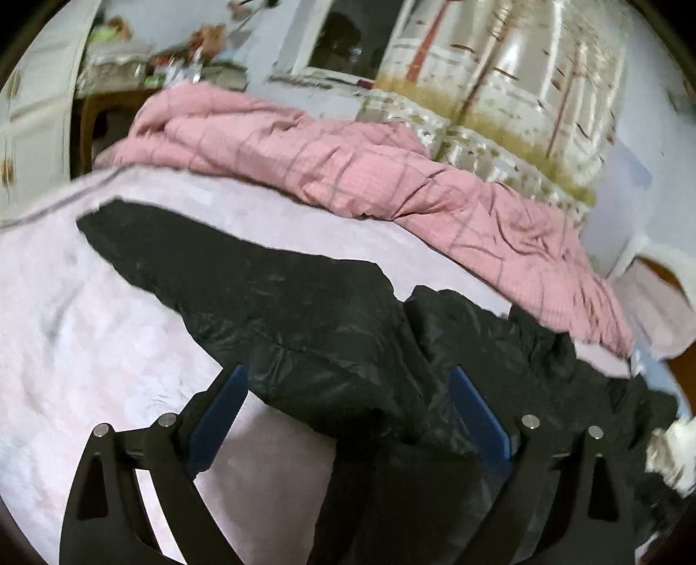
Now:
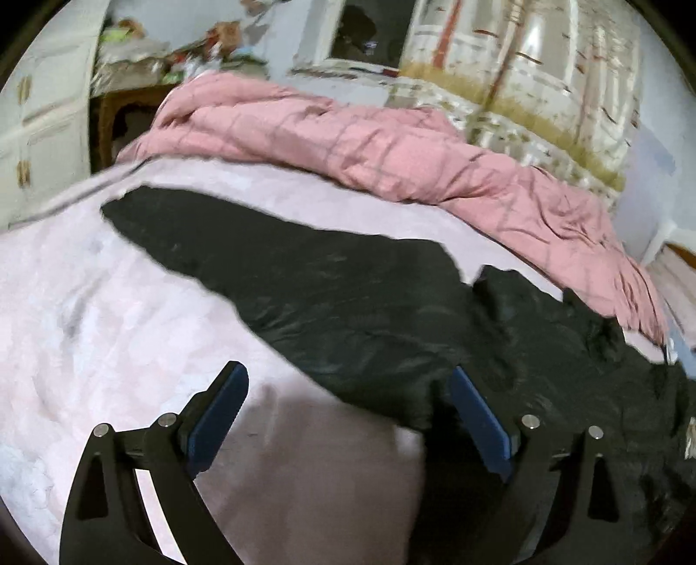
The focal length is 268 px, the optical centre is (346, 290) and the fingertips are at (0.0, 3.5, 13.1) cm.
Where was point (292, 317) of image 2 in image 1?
[230, 331]
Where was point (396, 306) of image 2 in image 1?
[321, 324]
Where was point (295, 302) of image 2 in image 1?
[234, 318]
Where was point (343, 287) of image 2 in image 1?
[277, 305]
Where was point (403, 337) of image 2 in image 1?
[319, 354]
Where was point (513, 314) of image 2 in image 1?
[440, 333]
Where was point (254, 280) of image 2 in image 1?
[202, 297]
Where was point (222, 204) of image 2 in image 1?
[183, 220]
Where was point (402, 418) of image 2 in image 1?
[317, 424]
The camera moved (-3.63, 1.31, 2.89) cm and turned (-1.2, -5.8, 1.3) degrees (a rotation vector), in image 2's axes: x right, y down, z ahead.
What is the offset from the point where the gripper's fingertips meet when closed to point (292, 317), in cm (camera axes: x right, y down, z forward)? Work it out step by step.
In image 1: (230, 331)
Lens distortion: too large to triangulate
Depth by eye ≈ 19.2 cm
Right of the camera = (x − centre x) × depth / focal length = (292 − 346) × 19.2 / 268 = -3.9 cm
Down from the camera = (y − centre y) × depth / focal length = (317 − 290) × 19.2 / 268 = 1.9 cm
Offset = (right, down, depth) − fingertips = (-3.9, 1.9, 19.2) − (0.0, 3.5, 13.1) = (-3.9, -1.6, 6.1) cm
Would the fingertips close on that exact spot? no
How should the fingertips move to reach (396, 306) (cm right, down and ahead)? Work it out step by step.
In image 1: (321, 324)
Lens distortion: small
Corrected for the turn = (321, 324) rotated by (1.2, 5.8, -1.3) degrees = (349, 318)
Disparity in x = 349 − 396 = -47 px
Pixels from centre = 349 − 346 = 3 px
Depth = (focal length × move right − pixels from centre × move ahead) / disparity = (268 × (-3.63) − 3 × 2.89) / (-47) = (-972.84 − 8.67) / (-47) = -981.51 / (-47) = 20.9 cm
Right of the camera = (x − centre x) × depth / focal length = (396 − 346) × 20.9 / 268 = 3.9 cm
Down from the camera = (y − centre y) × depth / focal length = (306 − 290) × 20.9 / 268 = 1.2 cm
Offset = (right, down, depth) − fingertips = (3.9, 1.2, 20.9) − (0.0, 3.5, 13.1) = (3.9, -2.3, 7.8) cm
Would the fingertips close on that exact spot? no
